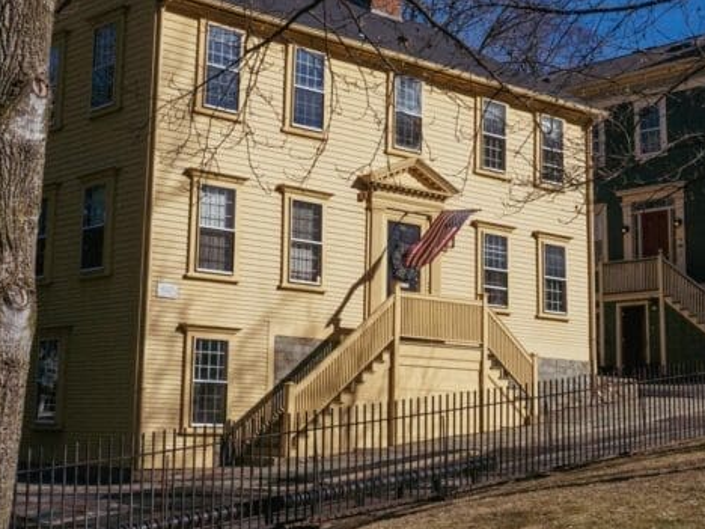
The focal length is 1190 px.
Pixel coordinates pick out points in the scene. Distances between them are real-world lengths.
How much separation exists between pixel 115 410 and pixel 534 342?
10491 mm

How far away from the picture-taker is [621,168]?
1319 cm

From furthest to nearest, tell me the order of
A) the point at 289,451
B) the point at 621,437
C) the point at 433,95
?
the point at 433,95, the point at 289,451, the point at 621,437

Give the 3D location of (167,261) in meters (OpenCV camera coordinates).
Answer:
(-3.29, -0.06, 21.32)

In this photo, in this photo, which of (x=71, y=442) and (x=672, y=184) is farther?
(x=71, y=442)

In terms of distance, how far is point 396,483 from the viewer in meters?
14.9

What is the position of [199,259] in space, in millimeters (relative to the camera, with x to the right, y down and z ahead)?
(-2800, -93, 21862)

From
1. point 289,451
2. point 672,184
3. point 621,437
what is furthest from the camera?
point 289,451

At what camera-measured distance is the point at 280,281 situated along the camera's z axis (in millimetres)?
23062

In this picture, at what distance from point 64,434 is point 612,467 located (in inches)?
450

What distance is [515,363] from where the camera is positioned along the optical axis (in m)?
24.7

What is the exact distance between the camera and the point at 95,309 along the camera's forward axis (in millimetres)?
22142

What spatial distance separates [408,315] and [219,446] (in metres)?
4.30

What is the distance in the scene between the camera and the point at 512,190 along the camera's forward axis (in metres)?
27.1

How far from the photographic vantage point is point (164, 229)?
21292 millimetres

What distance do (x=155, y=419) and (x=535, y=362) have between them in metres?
8.70

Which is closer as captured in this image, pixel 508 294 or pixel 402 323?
pixel 402 323

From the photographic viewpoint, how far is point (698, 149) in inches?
570

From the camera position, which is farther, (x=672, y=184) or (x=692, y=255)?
(x=692, y=255)

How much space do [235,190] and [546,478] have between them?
984 centimetres

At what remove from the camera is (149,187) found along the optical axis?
21142 millimetres

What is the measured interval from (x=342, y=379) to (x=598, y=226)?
57.1ft

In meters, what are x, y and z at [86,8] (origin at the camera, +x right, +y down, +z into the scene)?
(-5.38, -5.18, 23.76)
